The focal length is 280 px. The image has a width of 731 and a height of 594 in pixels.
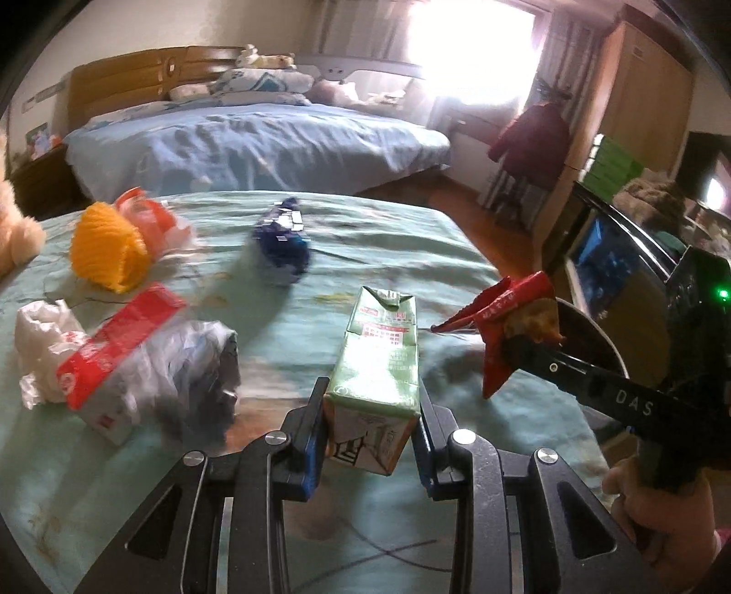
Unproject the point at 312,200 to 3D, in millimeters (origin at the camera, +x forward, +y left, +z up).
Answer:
(339, 74, 142)

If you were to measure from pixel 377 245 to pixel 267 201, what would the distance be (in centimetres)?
14.9

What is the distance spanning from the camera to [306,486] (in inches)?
2.60

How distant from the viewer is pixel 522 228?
2002mm

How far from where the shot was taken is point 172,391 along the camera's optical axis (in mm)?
105

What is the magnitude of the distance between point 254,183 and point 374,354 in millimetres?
479

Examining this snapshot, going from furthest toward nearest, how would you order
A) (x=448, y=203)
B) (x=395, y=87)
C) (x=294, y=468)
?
(x=448, y=203)
(x=395, y=87)
(x=294, y=468)

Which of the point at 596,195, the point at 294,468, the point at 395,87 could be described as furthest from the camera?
the point at 395,87

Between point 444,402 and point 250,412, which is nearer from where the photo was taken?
point 250,412

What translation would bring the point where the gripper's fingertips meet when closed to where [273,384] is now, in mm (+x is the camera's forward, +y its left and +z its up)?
(30, 57, -7)

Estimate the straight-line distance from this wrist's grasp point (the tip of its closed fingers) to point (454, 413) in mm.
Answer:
78

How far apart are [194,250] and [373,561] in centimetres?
27.3

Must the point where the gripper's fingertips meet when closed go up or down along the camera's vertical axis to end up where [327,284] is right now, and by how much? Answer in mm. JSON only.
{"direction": "up", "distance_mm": 58}

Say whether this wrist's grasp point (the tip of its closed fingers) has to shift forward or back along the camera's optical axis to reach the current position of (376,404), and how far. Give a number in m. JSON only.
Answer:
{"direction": "back", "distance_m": 0.046}

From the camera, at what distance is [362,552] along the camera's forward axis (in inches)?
4.25

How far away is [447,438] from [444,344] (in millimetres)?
143

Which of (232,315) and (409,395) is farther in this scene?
(232,315)

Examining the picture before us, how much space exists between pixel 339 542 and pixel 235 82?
5.331 ft

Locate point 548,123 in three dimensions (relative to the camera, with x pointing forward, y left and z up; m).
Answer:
(1.335, -1.164, 1.254)

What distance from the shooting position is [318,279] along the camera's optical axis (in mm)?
237

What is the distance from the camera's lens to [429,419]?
0.291 feet

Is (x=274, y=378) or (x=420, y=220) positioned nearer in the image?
(x=274, y=378)

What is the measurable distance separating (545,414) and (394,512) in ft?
0.47

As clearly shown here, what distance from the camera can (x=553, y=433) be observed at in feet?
0.58

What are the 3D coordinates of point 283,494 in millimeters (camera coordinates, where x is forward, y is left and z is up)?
(64, 24, -49)

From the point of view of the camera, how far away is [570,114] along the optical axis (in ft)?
4.39

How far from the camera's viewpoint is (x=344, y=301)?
0.22 meters
